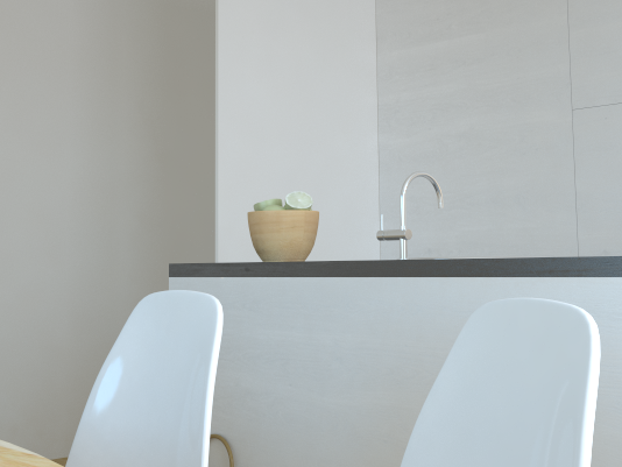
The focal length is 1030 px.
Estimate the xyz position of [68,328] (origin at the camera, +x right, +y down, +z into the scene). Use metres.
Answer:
(-1.23, 0.48, 5.34)

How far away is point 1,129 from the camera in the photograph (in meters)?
5.11

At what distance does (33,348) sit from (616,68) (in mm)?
3098

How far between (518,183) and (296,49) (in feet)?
3.82

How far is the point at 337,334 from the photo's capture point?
8.35ft

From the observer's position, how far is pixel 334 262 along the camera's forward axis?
2553 millimetres

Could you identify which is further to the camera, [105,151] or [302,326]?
[105,151]

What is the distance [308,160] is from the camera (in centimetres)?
464

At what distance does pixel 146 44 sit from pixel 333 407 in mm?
3593

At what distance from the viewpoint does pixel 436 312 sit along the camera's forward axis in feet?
7.57

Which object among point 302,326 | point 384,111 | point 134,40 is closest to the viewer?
point 302,326

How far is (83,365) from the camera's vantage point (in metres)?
5.40

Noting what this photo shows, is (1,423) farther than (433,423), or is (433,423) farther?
(1,423)

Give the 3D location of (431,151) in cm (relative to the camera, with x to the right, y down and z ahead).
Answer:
(55, -37, 470)

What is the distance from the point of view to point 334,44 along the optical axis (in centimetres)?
478

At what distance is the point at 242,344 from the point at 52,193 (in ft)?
9.08

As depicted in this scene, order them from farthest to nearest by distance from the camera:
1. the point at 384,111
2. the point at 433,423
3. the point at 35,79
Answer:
the point at 35,79, the point at 384,111, the point at 433,423

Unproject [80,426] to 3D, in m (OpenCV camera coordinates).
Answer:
(-0.42, 0.35, 1.92)

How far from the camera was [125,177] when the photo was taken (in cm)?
558

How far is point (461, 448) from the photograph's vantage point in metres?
1.26

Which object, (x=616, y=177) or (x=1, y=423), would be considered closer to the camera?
(x=616, y=177)

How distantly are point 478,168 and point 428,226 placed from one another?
0.39m

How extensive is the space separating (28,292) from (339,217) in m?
1.63
